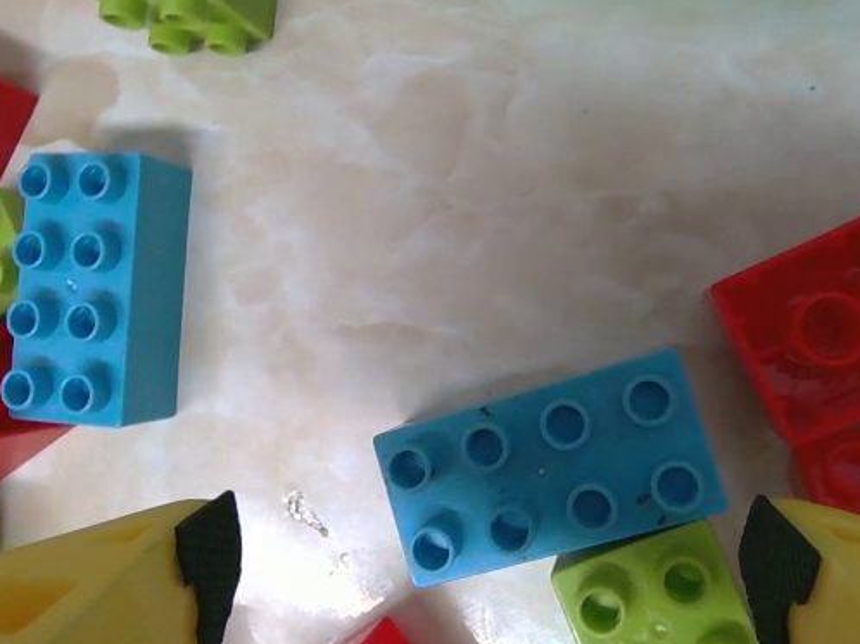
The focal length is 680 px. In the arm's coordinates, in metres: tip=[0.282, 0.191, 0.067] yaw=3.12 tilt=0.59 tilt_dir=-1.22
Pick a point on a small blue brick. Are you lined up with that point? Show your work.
Small blue brick: pixel (593, 460)
Spot straight below the gripper: (537, 478)
Gap right in the picture ≈ 0.011 m
Gap up in the picture ≈ 0.003 m
Picture right, in the arm's axes = (cos(yaw), sin(yaw)) = (cos(3.12), sin(3.12)) = (-1.000, 0.022)
Picture up, in the arm's axes = (-sin(yaw), cos(yaw)) = (-0.022, -1.000)
Move = gap right × picture right + gap up × picture up = 0.011 × (-1.000, 0.022) + 0.003 × (-0.022, -1.000) = (-0.011, -0.003) m
New position = tip + move = (0.282, 0.191) + (-0.011, -0.003) = (0.271, 0.188) m
Length of the move = √((-0.011)² + (-0.003)²) = 0.011 m
Lined up (within 0.02 m)? 0.011 < 0.02, so yes
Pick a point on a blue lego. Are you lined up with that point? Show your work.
Blue lego: pixel (101, 244)
Spot straight below the gripper: (537, 478)
Gap right in the picture ≈ -0.096 m
Gap up in the picture ≈ 0.049 m
Picture right, in the arm's axes = (cos(yaw), sin(yaw)) = (cos(3.12), sin(3.12)) = (-1.000, 0.022)
Picture up, in the arm's axes = (-sin(yaw), cos(yaw)) = (-0.022, -1.000)
Move = gap right × picture right + gap up × picture up = -0.096 × (-1.000, 0.022) + 0.049 × (-0.022, -1.000) = (0.095, -0.051) m
New position = tip + move = (0.282, 0.191) + (0.095, -0.051) = (0.377, 0.140) m
Length of the move = √(0.095² + (-0.051)²) = 0.108 m
Lined up (within 0.02 m)? 0.108 ≥ 0.02, so no
